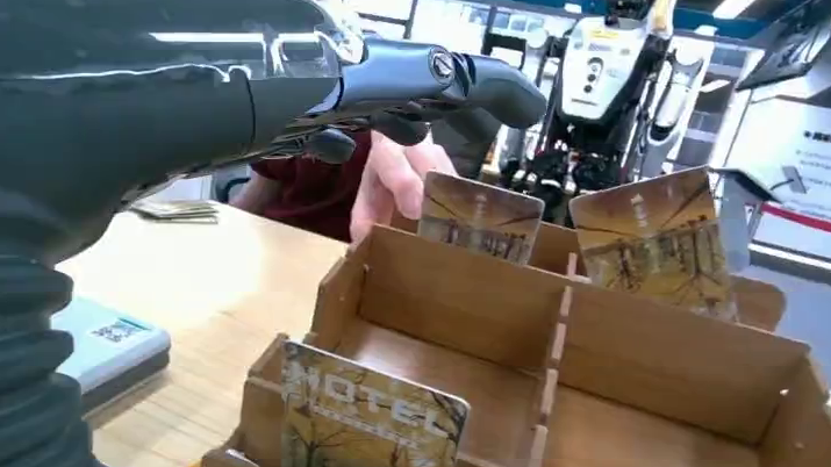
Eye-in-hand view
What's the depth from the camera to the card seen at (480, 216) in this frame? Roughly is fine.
About 24 centimeters
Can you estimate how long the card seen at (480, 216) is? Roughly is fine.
About 6 centimeters
